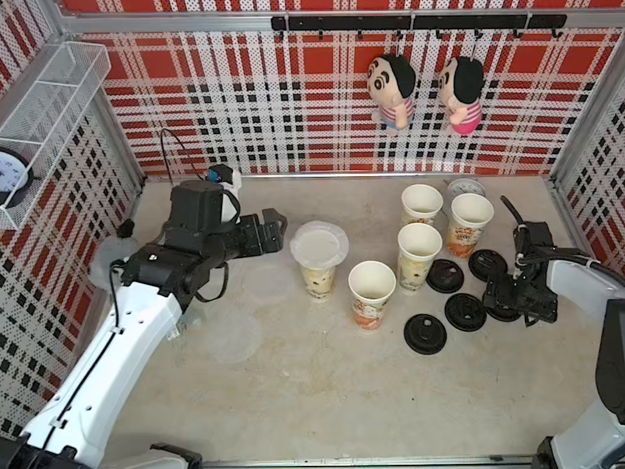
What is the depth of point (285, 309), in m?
0.99
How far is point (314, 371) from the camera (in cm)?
89.0
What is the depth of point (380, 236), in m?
1.12
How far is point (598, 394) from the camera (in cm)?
52.4
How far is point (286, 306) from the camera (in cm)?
99.2
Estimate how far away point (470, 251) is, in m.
1.02
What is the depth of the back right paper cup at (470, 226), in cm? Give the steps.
Edges: (466, 258), (474, 193)
Real size: about 15.2 cm
Apparent size = sqrt((474 - 466)^2 + (258 - 193)^2) = 65 px
Focal length: about 440 px
Distance from the camera = focal length * real size / apparent size = 440 * 15.2 / 65 = 102.9 cm
